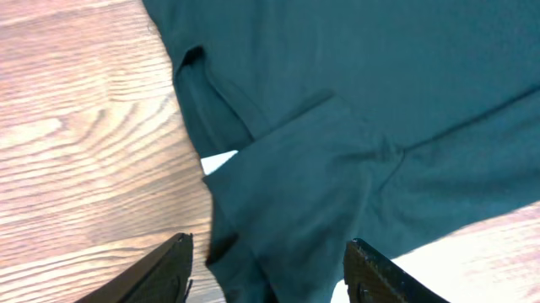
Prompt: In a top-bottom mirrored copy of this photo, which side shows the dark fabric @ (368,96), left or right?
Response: right

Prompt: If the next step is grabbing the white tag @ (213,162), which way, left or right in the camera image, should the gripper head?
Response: left

